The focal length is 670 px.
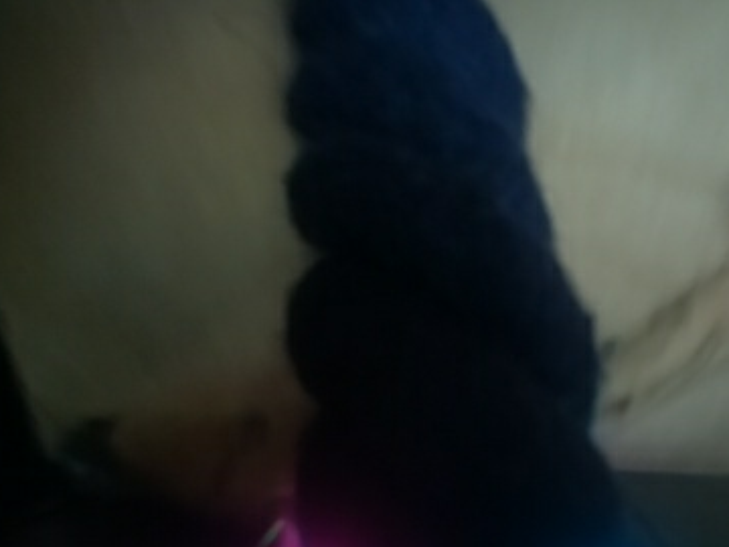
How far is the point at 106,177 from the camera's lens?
88mm

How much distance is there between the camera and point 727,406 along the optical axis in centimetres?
7.8

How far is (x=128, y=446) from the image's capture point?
0.091 m

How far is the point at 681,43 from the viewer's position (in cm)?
7.6

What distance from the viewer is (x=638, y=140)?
3.09 inches

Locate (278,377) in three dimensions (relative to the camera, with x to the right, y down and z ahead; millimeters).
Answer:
(-11, 13, 87)

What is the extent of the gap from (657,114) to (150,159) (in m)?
0.063

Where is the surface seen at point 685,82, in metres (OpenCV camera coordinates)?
(0.038, -0.023, 0.076)

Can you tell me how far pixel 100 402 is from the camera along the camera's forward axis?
0.302ft

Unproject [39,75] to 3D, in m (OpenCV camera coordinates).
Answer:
(-0.042, -0.025, 0.088)

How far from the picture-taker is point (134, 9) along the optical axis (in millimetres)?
86

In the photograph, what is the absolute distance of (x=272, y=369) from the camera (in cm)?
8.7

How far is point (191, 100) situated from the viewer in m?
0.086
